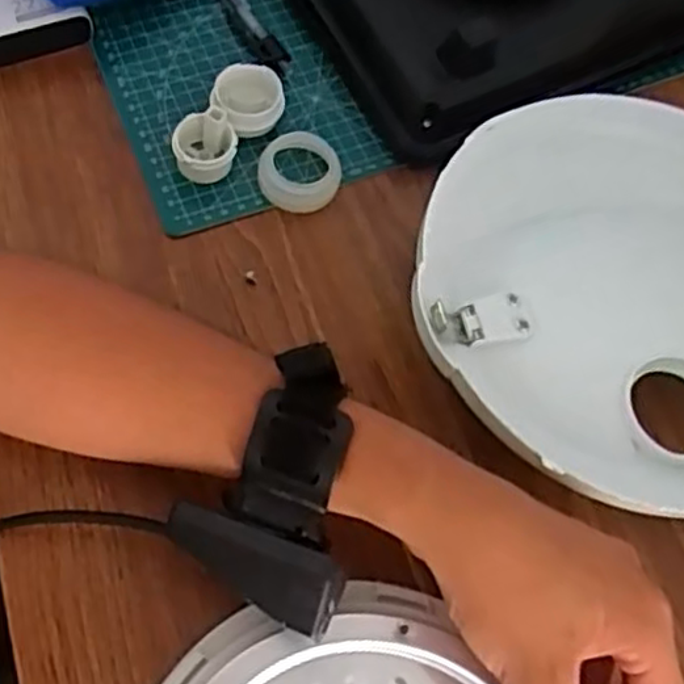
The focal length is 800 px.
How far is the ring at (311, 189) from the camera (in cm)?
44.5
